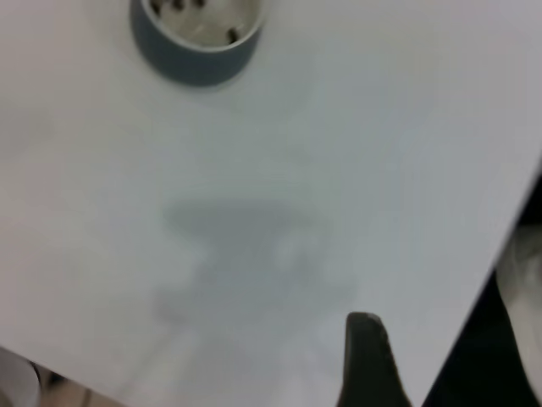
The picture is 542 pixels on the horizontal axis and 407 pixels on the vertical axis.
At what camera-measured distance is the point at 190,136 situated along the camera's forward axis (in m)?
0.413

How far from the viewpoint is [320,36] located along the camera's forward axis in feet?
1.440

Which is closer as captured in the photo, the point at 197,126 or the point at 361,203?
the point at 197,126

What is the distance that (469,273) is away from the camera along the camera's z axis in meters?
0.466

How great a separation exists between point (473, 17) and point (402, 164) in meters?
0.152

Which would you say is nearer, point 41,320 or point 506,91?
point 41,320

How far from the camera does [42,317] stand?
38.7 centimetres

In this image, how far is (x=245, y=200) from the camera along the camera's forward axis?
1.382 ft

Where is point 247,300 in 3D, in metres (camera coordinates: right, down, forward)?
(-0.015, 0.076, 0.421)

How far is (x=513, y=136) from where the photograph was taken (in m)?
0.477

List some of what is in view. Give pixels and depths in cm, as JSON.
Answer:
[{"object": "grey cup", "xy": [196, 38], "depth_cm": 41.2}]

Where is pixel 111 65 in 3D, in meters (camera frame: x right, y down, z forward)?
(-0.120, -0.110, 0.401)

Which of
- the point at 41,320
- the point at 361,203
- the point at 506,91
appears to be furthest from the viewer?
the point at 506,91

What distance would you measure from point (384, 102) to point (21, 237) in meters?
0.312

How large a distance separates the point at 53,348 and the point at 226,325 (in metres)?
0.130

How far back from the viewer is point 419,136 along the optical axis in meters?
0.456

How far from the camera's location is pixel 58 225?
1.280ft

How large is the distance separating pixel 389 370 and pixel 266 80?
0.357 meters
